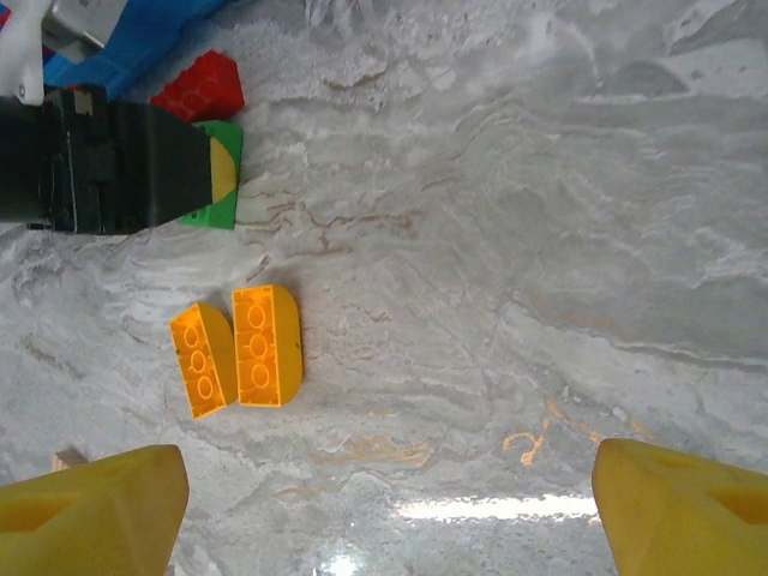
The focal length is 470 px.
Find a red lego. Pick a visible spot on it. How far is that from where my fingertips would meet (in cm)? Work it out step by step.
Where the fingertips would meet: pixel (390, 465), depth ≈ 9.3 cm
Red lego: pixel (207, 93), depth ≈ 27.9 cm
Ahead = object depth - fingertip depth = 27.9 - 9.3 = 18.6 cm
Right of the fingertips ≈ -10.8 cm
Down from the fingertips ≈ -15.3 cm
Distance = √(ahead² + right² + down²) = √(18.6² + (-10.8)² + (-15.3)²) = 26.4 cm
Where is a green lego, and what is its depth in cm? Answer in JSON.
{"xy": [220, 215], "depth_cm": 28.4}
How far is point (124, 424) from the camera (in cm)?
35.7
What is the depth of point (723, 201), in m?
0.162
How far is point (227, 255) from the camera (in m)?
0.298
